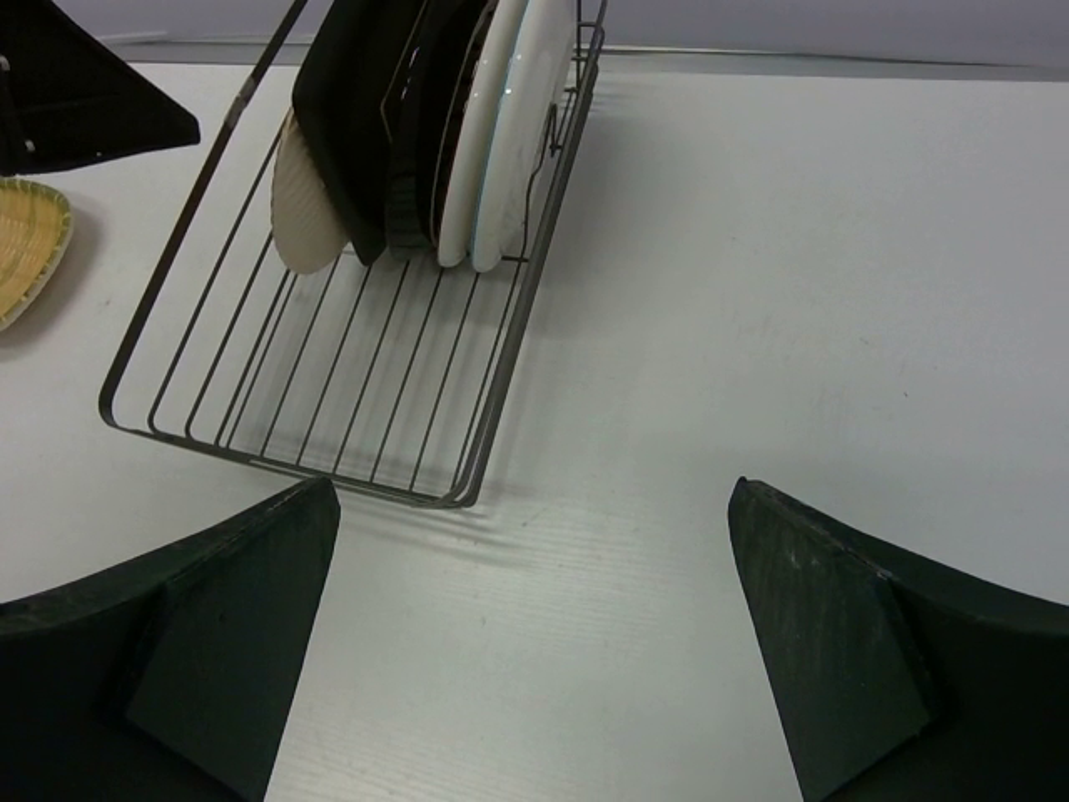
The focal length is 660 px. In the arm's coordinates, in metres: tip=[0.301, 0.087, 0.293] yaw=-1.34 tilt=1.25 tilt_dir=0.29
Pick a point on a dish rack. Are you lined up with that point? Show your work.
Dish rack: pixel (361, 376)
Going straight down, the gripper lands at: (612, 604)
Error right in the picture: about -0.185 m
Error up in the picture: about 0.170 m
Picture right, in the arm's axes = (cos(yaw), sin(yaw)) = (cos(-1.34), sin(-1.34)) = (0.229, -0.973)
Picture up, in the arm's axes = (-sin(yaw), cos(yaw)) = (0.973, 0.229)
Move = error right * picture right + error up * picture up = -0.185 * (0.229, -0.973) + 0.170 * (0.973, 0.229) = (0.123, 0.219) m
New position = tip + move = (0.301, 0.087) + (0.123, 0.219) = (0.424, 0.306) m
Length of the move = sqrt(0.123^2 + 0.219^2) = 0.251 m
Lined up (within 0.02 m)? 0.251 >= 0.02, so no
